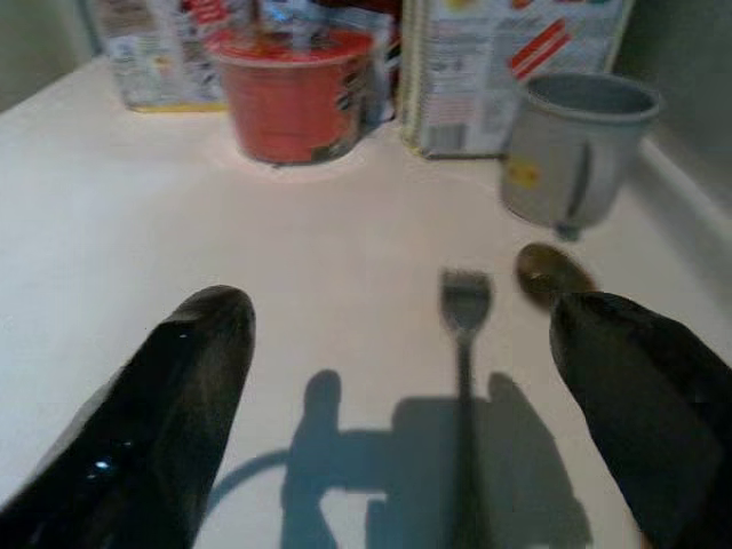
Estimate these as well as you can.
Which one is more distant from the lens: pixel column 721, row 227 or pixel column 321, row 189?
pixel column 321, row 189

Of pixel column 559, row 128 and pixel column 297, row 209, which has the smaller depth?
pixel column 559, row 128

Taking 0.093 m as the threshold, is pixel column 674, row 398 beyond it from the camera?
nope

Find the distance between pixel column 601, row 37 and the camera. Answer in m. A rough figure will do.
0.31 m

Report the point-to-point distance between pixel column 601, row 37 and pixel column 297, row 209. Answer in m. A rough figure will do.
0.23 m

